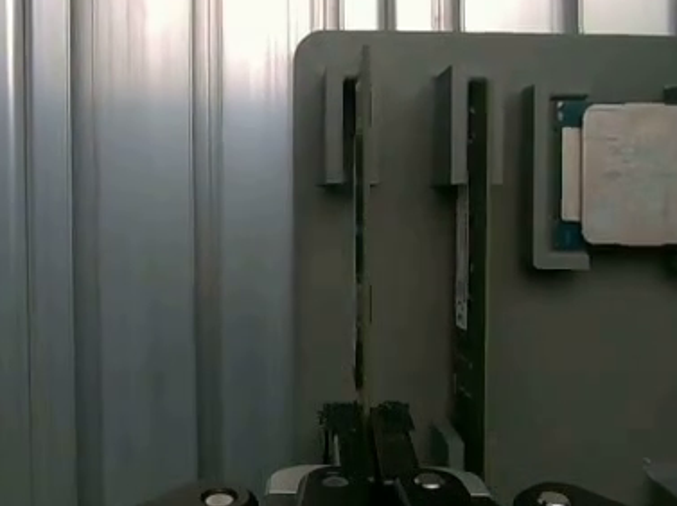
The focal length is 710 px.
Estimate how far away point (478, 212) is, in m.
0.204
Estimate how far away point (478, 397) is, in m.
0.206
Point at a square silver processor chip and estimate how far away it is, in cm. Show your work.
Location: (641, 189)
Endpoints: (640, 104), (640, 244)
Apparent size = 244 - 104 = 140 px
Real size ≈ 4.3 cm
Distance from the camera = focal length · real size / apparent size = 710 · 4.3 / 140 = 21.8 cm
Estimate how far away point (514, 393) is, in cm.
22.7
